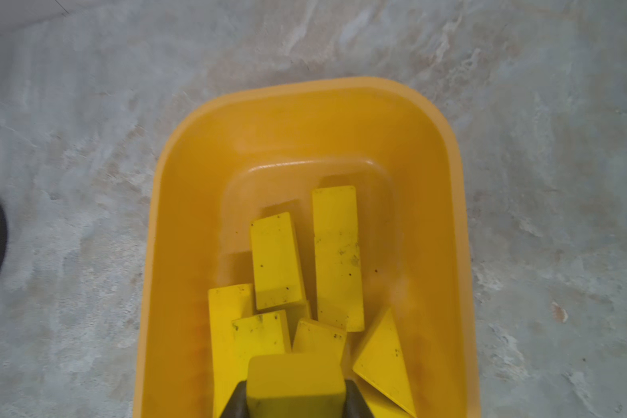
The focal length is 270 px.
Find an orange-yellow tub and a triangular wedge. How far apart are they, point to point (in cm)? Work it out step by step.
Orange-yellow tub: pixel (180, 191), depth ≈ 17.4 cm
Triangular wedge: pixel (384, 358), depth ≈ 15.4 cm
Difference across the image ≈ 15.5 cm
Depth difference = 17.4 - 15.4 = 2.0 cm
Straight-line distance = sqrt(difference across the image^2 + depth difference^2) = sqrt(15.5^2 + 2.0^2) = 15.6 cm
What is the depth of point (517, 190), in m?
0.18
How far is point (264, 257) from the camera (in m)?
0.18
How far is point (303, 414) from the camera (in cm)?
8.0
